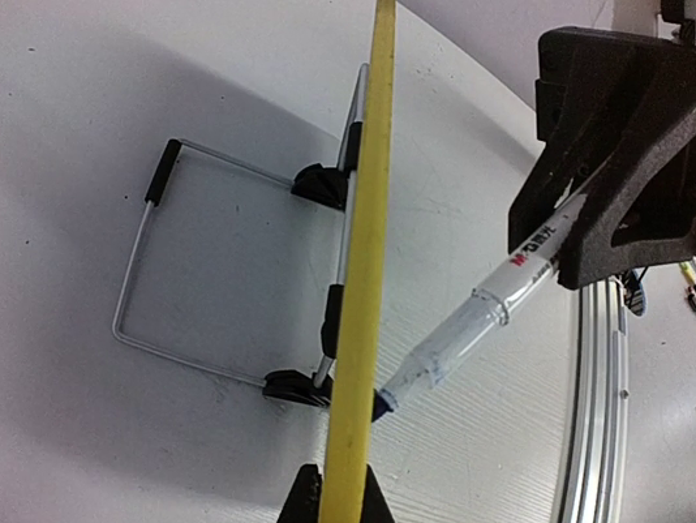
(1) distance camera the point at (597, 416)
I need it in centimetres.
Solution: 39.5 cm.
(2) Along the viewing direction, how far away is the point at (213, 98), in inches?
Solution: 13.5 in.
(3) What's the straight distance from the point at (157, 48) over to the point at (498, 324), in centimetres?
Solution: 38.0 cm.
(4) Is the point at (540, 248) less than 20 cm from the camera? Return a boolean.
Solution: True
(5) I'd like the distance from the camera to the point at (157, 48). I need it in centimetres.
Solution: 33.7 cm.
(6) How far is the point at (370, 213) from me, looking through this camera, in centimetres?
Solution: 7.6 cm.
